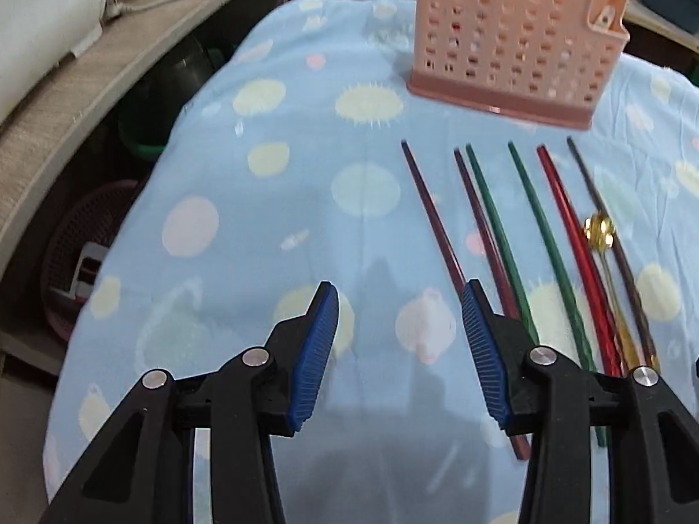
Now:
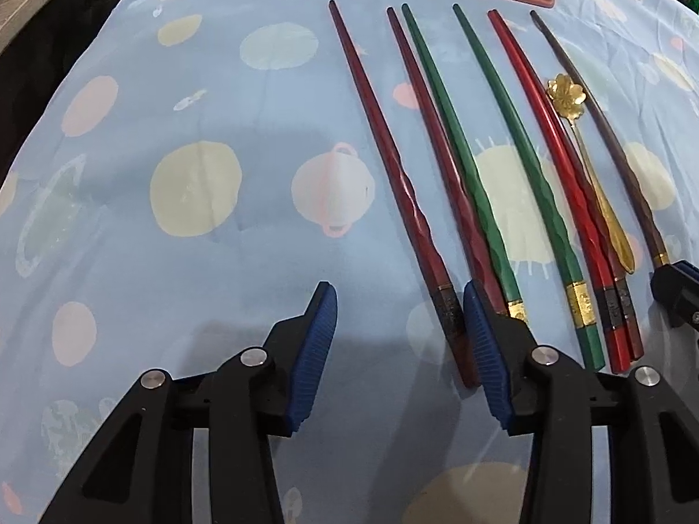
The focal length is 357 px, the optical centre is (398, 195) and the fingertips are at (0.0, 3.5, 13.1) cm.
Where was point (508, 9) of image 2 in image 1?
[553, 140]
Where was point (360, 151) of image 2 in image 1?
[443, 294]
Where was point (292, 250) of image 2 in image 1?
[397, 374]
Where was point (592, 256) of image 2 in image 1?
[609, 369]
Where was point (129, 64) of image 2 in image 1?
[224, 190]
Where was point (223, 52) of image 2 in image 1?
[316, 191]
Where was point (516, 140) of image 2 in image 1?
[558, 276]
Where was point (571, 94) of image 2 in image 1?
[602, 231]
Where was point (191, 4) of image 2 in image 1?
[272, 127]
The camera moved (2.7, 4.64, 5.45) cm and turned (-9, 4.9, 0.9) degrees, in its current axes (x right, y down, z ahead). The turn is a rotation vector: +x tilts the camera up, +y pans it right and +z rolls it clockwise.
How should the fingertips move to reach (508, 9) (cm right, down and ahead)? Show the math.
Match in image 1: (553, 140)
Lens distortion: too large to triangulate
Estimated depth ≈ 24.0 cm
Right of the camera ≈ 8.5 cm
Down from the camera ≈ -14.5 cm
Offset = (right, down, depth) − fingertips = (8.5, -14.5, 24.0) − (0.0, 3.5, 13.1) = (8.5, -18.0, 10.9) cm
Between the fingers? no
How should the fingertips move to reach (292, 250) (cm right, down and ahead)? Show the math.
Match in image 1: (397, 374)
Lens distortion: too large to triangulate
Estimated depth ≈ 13.3 cm
Right of the camera ≈ -4.1 cm
Down from the camera ≈ 2.1 cm
Offset = (right, down, depth) − fingertips = (-4.1, 2.1, 13.3) − (0.0, 3.5, 13.1) = (-4.1, -1.4, 0.2) cm
Between the fingers? maybe
